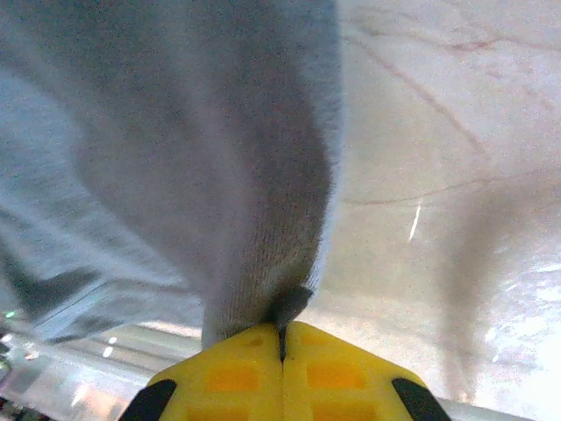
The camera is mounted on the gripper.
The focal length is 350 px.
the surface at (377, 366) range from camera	6.7 centimeters
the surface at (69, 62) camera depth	7.1 centimeters
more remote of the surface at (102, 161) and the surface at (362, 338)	the surface at (362, 338)
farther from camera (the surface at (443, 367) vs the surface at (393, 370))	the surface at (443, 367)
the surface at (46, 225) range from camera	10.6 centimeters
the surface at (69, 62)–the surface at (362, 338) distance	11.0 centimeters
